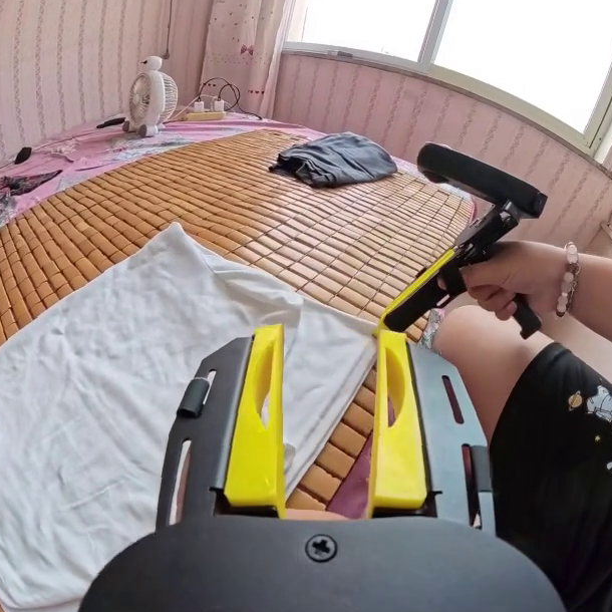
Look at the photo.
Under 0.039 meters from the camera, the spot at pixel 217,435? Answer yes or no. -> No.
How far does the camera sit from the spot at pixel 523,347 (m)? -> Roughly 0.274 meters.
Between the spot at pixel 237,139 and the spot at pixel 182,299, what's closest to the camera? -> The spot at pixel 182,299.
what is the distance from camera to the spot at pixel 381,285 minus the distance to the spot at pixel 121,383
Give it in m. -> Roughly 0.168 meters.
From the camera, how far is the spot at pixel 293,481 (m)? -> Roughly 0.215 meters.
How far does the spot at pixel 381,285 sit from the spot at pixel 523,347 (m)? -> Roughly 0.225 meters.
